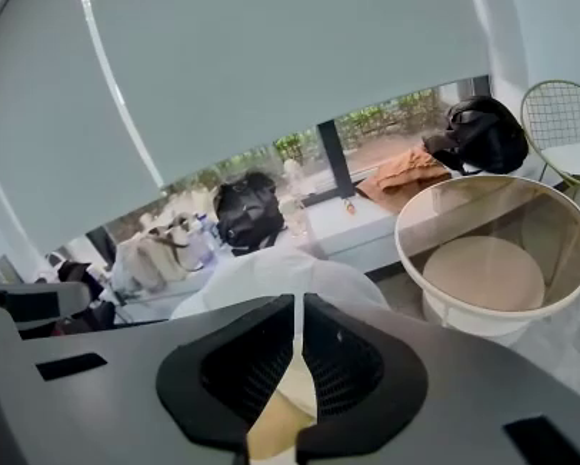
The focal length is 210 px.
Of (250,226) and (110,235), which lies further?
(110,235)

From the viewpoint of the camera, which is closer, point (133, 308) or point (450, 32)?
point (450, 32)

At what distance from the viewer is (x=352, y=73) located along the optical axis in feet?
2.204

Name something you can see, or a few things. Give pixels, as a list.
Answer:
- round table (553, 222)

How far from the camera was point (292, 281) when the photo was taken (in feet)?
2.450

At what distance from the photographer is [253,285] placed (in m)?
0.813

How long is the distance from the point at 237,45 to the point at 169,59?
0.295 m

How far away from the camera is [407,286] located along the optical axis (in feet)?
3.015

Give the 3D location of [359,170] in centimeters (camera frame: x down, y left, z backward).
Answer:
(-32.1, -37.0, -107.5)

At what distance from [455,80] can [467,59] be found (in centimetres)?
13.3

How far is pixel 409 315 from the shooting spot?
81.8 centimetres

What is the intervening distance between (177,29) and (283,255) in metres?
0.985

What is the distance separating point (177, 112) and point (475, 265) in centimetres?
134.0

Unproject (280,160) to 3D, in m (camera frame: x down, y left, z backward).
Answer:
(-0.399, 0.054, -1.160)

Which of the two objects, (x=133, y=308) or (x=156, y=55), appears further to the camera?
(x=133, y=308)

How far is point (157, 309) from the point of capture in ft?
3.965

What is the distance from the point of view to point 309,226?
0.884m

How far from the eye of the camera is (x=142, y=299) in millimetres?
1156
